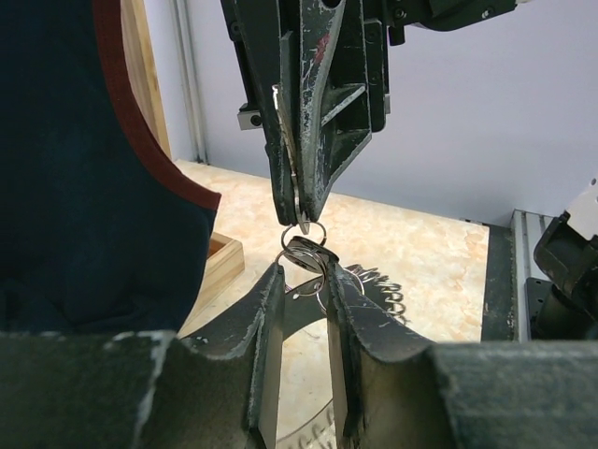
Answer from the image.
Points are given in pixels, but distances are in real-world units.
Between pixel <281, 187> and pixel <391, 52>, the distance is 62.6 centimeters.
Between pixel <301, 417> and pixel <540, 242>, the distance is 31.1 centimeters.
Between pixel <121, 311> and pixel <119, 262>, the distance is 6.5 centimeters.
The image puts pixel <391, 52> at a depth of 64.7 centimeters.
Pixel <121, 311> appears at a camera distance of 36.2 centimeters.
